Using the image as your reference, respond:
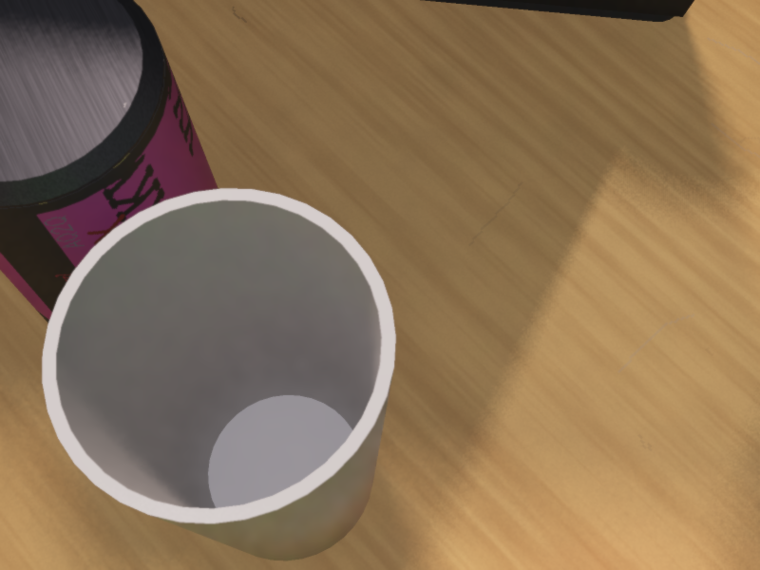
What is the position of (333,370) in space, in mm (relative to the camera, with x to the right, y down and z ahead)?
(-13, 24, 314)

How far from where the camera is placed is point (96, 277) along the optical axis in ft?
0.817

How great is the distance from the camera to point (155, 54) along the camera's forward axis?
0.260m

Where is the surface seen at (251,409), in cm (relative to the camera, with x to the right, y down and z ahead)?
(-4.0, 3.9, 34.5)

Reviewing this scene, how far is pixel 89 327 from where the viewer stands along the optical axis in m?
0.253

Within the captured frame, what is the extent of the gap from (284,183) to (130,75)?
129 mm

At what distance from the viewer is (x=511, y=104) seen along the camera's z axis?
0.388 meters

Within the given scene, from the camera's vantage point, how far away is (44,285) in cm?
29.0

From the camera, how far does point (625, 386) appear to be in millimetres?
345

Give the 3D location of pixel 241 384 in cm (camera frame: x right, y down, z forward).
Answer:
(-4.2, 3.0, 33.2)

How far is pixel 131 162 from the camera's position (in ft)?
0.837

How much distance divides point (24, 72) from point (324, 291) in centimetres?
8.7

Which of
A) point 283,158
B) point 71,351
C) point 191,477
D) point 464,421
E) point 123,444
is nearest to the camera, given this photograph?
point 71,351

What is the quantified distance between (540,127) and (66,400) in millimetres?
207

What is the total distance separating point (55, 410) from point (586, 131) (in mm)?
220

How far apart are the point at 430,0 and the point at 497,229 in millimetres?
95

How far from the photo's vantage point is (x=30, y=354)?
0.360 metres

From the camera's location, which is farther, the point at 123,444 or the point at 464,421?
the point at 464,421

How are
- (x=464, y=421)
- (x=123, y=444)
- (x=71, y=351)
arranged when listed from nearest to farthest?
(x=71, y=351)
(x=123, y=444)
(x=464, y=421)

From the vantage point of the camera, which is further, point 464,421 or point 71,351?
point 464,421

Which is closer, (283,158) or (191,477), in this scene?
(191,477)

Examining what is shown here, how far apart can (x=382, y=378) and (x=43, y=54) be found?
0.111 metres

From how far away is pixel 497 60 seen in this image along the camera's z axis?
39.6cm
